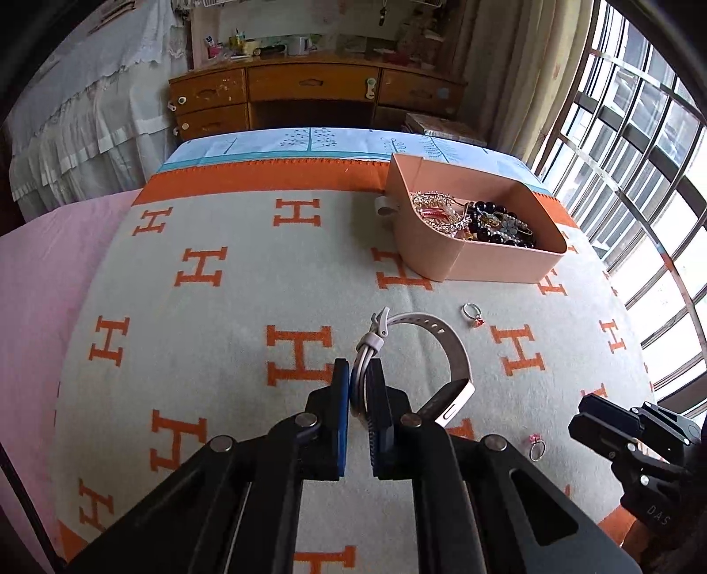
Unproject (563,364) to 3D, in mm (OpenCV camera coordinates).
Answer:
(191, 59, 186)

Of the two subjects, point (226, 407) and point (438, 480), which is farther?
point (226, 407)

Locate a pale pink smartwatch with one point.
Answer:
[441,353]

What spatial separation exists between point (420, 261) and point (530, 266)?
0.361 ft

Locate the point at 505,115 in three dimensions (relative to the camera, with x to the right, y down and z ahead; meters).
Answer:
(0.484, -0.581, 0.609)

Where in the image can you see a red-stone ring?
[472, 316]

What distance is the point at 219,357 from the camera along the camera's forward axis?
169mm

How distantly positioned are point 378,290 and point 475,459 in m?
0.159

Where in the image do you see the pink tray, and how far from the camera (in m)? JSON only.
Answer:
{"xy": [499, 265], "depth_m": 0.209}

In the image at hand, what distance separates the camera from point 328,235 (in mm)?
241

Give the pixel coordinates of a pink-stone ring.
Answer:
(535,446)

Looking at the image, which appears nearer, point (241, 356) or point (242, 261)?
point (241, 356)

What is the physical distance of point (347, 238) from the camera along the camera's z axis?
0.240 meters

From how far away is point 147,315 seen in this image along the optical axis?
17.8 centimetres

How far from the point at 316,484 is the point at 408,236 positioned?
0.627 ft

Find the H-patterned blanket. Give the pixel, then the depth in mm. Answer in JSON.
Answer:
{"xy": [212, 309], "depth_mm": 189}

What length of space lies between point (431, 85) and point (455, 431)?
1110 mm

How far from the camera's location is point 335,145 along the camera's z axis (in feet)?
1.163

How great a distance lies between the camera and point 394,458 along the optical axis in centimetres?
6.7

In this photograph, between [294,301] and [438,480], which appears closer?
[438,480]

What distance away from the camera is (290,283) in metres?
0.208

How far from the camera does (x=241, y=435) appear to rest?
0.468 ft
